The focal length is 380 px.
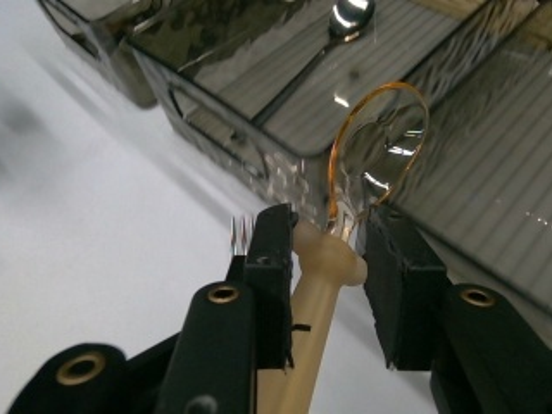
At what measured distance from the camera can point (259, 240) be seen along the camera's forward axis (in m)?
0.08

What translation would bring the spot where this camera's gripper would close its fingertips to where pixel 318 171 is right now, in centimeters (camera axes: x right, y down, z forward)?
(0.6, -2.2, 5.5)

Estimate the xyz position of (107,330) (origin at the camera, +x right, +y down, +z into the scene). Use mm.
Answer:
(-93, 69, 211)

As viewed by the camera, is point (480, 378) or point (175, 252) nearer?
point (480, 378)

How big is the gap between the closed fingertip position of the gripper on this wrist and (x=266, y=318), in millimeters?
44

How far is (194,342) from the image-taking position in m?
0.06

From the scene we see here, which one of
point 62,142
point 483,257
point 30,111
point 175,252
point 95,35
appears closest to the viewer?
point 483,257

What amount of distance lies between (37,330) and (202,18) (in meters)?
0.22

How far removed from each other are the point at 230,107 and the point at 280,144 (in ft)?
0.12

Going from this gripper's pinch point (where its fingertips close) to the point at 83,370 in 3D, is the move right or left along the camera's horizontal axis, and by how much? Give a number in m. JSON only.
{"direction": "left", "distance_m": 0.043}

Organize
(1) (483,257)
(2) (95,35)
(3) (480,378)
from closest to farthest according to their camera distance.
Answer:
(3) (480,378)
(1) (483,257)
(2) (95,35)

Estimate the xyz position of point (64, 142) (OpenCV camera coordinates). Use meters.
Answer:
(-0.164, -0.050, 0.298)

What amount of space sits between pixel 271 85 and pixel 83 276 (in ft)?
0.63

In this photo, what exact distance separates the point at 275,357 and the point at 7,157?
0.31 m

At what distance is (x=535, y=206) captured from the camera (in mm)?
214

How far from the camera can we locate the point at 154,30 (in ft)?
0.78

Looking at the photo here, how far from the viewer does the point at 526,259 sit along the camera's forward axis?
19.8 cm

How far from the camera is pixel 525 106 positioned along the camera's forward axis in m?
0.25

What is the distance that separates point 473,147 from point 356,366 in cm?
15.9

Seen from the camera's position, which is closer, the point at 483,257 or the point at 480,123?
the point at 483,257

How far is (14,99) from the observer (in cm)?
33.6

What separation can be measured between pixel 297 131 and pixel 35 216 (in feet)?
0.62

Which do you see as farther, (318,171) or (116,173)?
(116,173)

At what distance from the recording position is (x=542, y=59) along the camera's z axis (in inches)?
10.94

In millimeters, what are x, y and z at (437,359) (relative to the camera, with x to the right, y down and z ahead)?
(31, 29, 70)

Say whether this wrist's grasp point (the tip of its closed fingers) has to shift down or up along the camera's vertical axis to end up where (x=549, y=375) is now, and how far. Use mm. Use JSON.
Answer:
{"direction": "down", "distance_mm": 16}

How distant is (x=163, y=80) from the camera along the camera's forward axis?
0.728 ft
